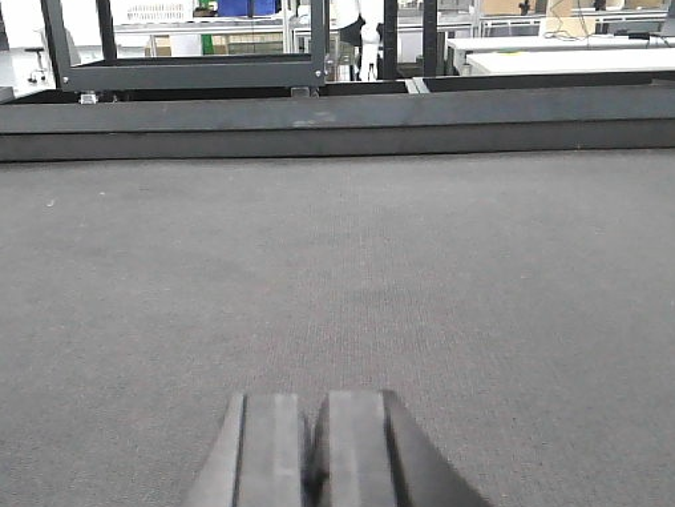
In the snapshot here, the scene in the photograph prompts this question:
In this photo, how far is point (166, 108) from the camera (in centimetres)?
96.0

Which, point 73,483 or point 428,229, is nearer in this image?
point 73,483

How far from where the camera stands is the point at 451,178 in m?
0.837

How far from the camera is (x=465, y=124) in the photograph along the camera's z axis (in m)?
0.931

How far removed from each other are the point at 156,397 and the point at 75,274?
23.3cm

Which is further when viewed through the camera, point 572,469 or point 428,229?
point 428,229

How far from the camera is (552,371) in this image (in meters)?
0.428

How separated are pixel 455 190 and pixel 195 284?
36.0cm

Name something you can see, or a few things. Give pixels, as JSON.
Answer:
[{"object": "black frame rack", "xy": [190, 28]}]

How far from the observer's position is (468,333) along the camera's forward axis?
47.6 cm

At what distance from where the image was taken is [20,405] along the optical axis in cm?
40.0

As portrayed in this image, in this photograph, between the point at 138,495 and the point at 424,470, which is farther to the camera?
the point at 138,495

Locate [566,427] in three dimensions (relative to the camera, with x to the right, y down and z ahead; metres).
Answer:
(0.127, 0.097, 0.375)

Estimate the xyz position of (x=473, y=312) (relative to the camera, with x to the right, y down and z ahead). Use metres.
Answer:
(0.103, 0.045, 0.505)

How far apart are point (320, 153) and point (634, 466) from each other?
69.0cm

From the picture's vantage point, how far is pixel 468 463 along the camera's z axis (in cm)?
34.7

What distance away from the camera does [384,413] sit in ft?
0.340

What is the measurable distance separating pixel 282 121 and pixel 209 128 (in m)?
0.109
